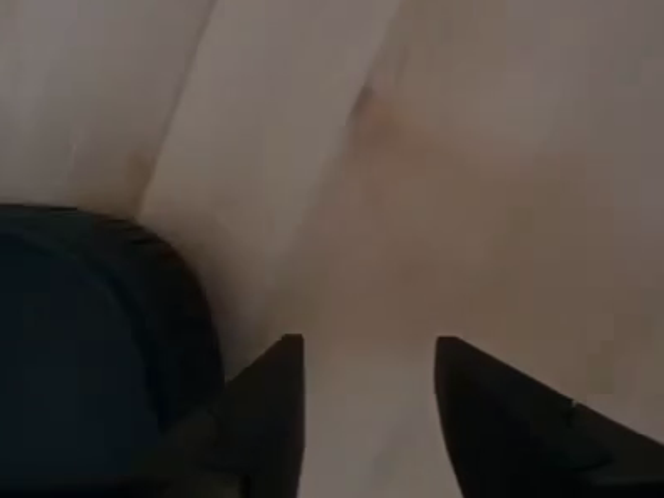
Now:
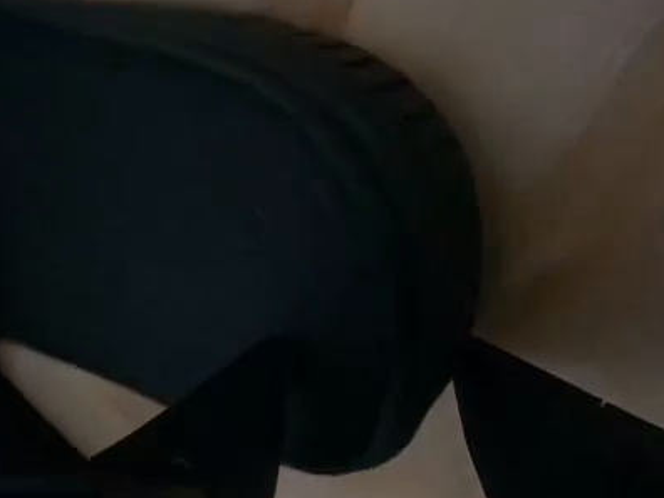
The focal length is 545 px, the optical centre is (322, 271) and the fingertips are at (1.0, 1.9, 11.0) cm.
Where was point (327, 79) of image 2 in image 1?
[131, 258]
